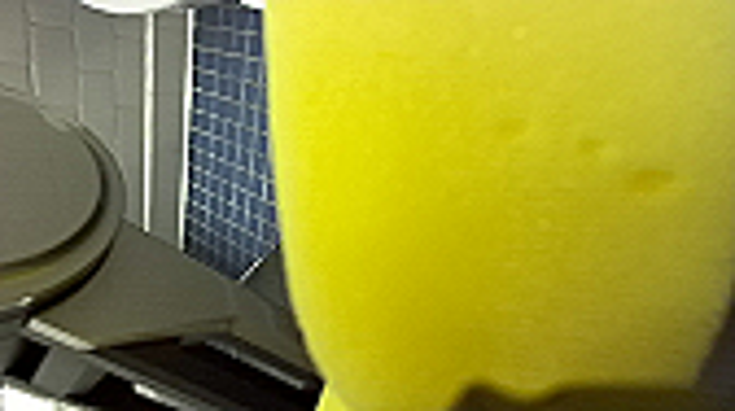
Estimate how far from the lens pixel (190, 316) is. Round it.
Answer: 23 cm.
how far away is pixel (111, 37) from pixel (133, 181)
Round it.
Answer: 35 cm.
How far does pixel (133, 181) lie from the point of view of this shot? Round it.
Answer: 101 cm.
